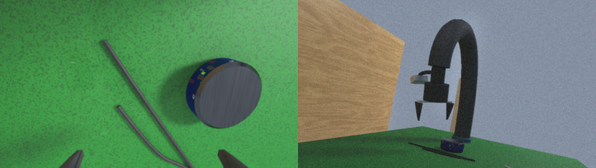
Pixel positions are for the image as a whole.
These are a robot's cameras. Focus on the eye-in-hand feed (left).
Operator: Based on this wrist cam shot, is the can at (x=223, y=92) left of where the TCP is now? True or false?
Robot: False
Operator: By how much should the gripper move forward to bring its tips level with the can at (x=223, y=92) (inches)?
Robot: 3.1 in
